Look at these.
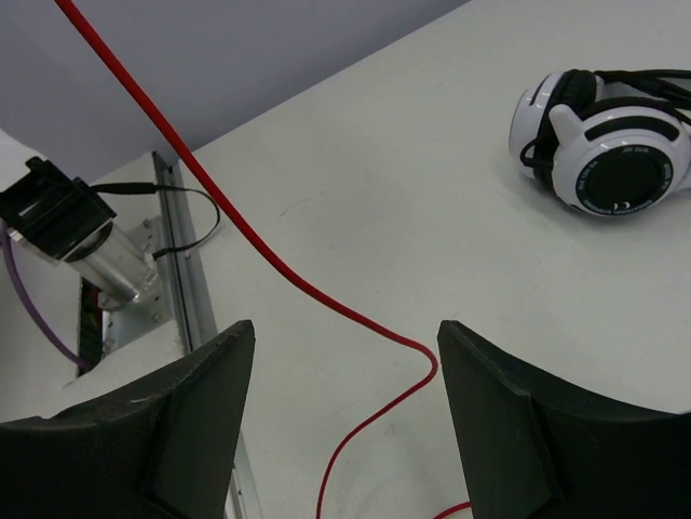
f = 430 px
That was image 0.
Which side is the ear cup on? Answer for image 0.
right
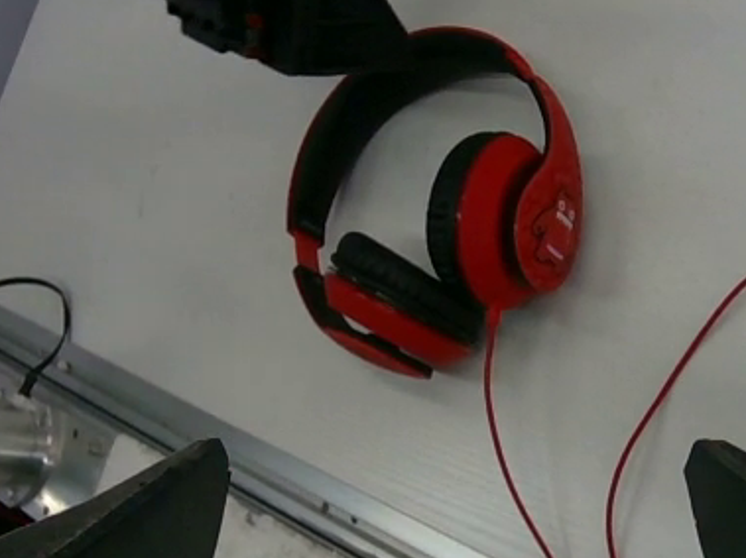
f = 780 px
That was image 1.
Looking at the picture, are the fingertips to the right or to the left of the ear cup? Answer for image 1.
left
